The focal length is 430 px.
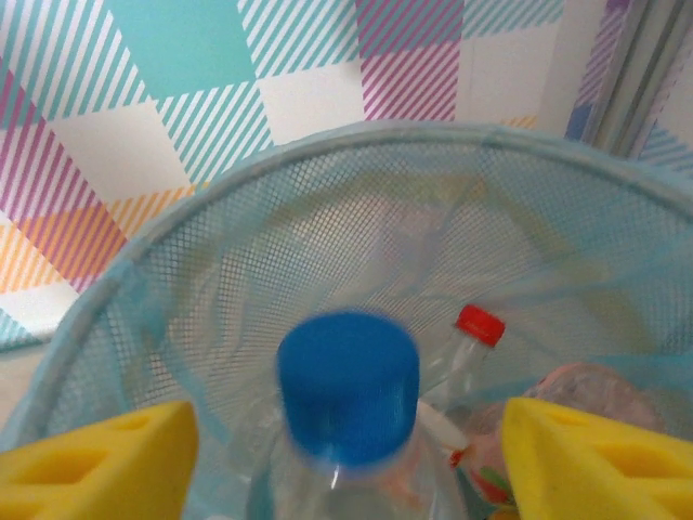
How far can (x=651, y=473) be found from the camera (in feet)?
0.226

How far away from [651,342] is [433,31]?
0.281 m

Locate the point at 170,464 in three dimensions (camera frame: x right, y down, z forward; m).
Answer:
(-0.032, 0.038, 0.080)

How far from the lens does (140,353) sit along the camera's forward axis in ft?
0.568

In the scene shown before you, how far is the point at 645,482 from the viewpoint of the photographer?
0.058 metres

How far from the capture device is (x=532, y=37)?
36.7 cm

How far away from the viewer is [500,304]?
0.274m

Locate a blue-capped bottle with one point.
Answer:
[347,385]

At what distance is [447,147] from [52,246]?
0.410 m

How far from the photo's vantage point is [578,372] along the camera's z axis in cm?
22.1

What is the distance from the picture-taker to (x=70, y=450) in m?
0.070

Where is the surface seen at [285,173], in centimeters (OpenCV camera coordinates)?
(-3.0, -4.7, 22.6)

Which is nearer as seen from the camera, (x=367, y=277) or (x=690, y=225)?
(x=690, y=225)

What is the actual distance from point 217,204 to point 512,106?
334 mm

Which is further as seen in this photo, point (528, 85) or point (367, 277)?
point (528, 85)

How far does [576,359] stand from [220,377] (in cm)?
19.9

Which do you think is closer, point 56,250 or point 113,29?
point 113,29

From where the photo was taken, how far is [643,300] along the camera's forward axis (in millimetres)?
200
